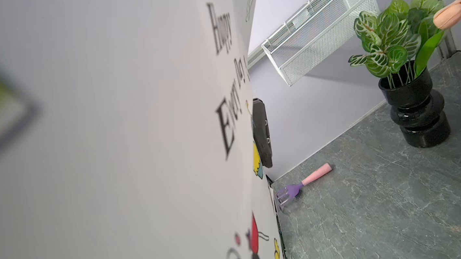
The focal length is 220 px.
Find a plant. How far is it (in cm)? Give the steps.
Position in the image: (401, 36)
Endpoints: (361, 12), (432, 52)
Size in the image = √((432 - 361)² + (52 - 12)²) = 81 px
Real size ≈ 15.6 cm
Depth = focal length · real size / size in the image = 220 · 15.6 / 81 = 42.4 cm
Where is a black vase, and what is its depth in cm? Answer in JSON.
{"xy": [416, 103], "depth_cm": 47.7}
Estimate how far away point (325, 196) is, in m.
0.634
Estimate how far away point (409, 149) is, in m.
0.554
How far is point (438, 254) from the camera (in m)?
0.384
